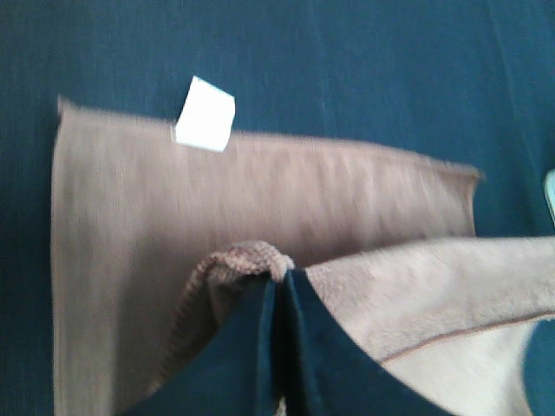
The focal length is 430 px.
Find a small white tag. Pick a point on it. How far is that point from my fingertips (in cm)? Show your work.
Where the fingertips would meet: pixel (275, 301), depth: about 12.1 cm
Small white tag: pixel (205, 121), depth: about 24.5 cm
Forward = object depth - fingertip depth = 24.5 - 12.1 = 12.4 cm
Right of the fingertips: about -4.1 cm
Down from the fingertips: about -7.0 cm
Distance = sqrt(forward^2 + right^2 + down^2) = sqrt(12.4^2 + (-4.1)^2 + (-7.0)^2) = 14.8 cm
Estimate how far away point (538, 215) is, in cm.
48.0
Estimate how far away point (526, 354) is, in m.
0.385
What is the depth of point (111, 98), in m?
0.214
